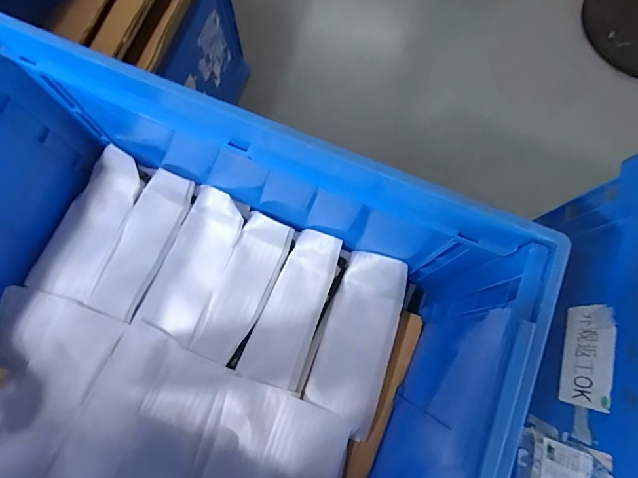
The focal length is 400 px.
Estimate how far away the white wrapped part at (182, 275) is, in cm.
58.6
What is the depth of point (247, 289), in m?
0.562
